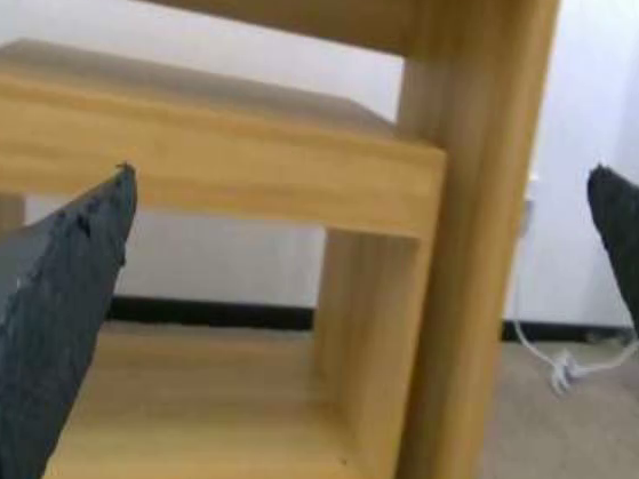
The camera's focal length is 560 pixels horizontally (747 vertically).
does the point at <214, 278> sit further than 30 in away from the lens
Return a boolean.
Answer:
True
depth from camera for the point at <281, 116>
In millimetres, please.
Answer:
About 702 mm.
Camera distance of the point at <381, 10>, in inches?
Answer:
About 38.3 in.
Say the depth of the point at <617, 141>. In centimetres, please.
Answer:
About 167.0 cm.
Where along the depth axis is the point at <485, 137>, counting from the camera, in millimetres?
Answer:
About 775 mm.
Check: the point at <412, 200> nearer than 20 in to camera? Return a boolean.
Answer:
False
